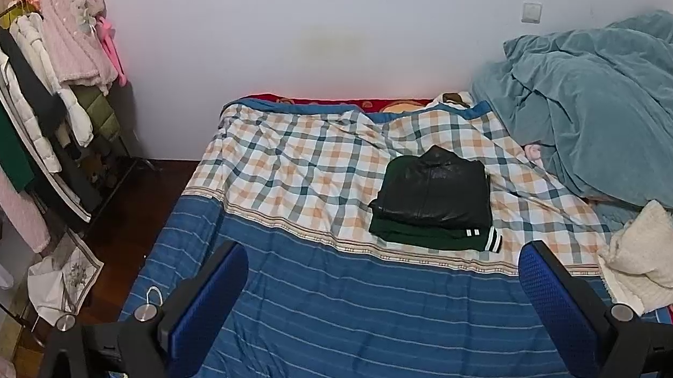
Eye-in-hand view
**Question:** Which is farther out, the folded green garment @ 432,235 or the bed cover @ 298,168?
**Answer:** The bed cover is further away.

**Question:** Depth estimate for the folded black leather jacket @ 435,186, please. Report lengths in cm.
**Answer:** It's 86.3 cm away.

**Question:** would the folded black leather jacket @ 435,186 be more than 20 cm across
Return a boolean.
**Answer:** True

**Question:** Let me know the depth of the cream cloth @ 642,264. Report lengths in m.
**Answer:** About 0.601 m.

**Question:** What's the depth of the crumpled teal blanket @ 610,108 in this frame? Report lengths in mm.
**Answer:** 758 mm.

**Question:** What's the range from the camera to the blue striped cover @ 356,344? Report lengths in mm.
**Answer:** 592 mm, roughly.

